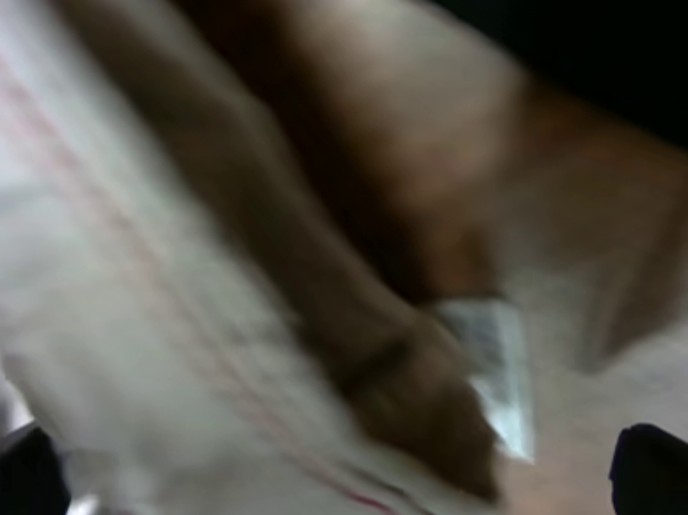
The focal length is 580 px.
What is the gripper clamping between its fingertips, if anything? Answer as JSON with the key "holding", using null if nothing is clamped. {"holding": null}
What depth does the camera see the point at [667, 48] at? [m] 0.080 m
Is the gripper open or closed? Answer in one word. Open
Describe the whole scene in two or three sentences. This is a blurry close-up of pale, off-white and brownish fabric with folds, including a thick band with a line of reddish stitching. A small whitish tag-like piece sits near the lower middle, and the upper right corner is black. Dark gripper tips show at the lower left and lower right edges.
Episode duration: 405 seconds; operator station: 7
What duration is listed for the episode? 405 seconds
